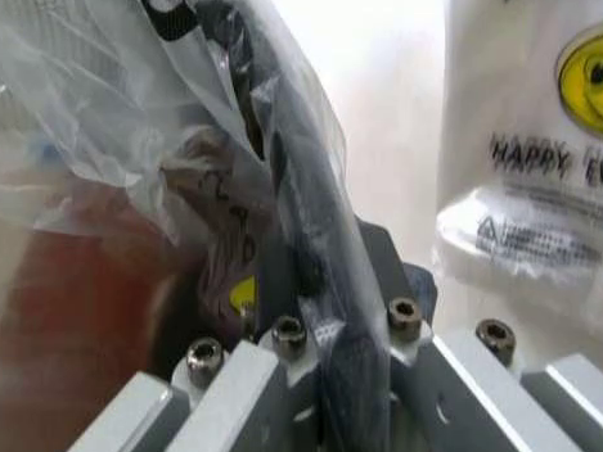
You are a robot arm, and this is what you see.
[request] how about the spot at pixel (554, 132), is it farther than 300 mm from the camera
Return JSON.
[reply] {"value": true}
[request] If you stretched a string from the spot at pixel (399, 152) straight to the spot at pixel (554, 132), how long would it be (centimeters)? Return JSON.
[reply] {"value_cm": 21.4}
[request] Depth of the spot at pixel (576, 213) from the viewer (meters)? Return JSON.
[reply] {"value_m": 0.400}
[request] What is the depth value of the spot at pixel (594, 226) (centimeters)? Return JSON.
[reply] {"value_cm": 38.6}
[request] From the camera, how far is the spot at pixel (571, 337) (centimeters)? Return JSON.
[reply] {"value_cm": 42.6}
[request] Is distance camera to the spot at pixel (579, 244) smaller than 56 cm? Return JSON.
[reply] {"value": true}
